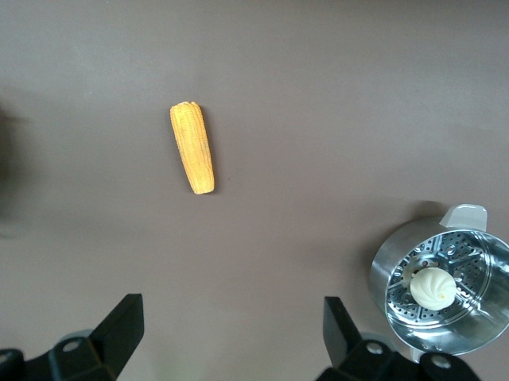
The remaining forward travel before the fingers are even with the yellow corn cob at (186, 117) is 34.7 cm.
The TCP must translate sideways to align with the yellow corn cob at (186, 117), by 9.8 cm to the left.
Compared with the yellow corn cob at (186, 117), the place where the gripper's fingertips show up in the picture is lower.
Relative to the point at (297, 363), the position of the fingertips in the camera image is higher.
